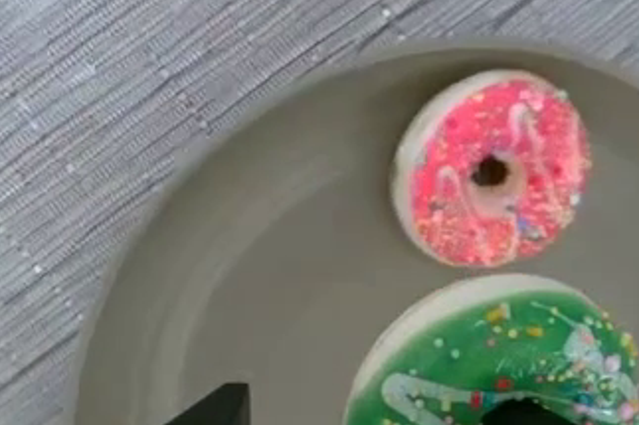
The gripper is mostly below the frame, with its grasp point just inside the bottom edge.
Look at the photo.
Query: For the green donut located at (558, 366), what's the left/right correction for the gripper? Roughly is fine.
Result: 3 centimetres to the right, approximately.
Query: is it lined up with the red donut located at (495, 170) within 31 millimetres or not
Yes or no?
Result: no
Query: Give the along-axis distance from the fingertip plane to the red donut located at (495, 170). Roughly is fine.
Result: Close to 6 centimetres.
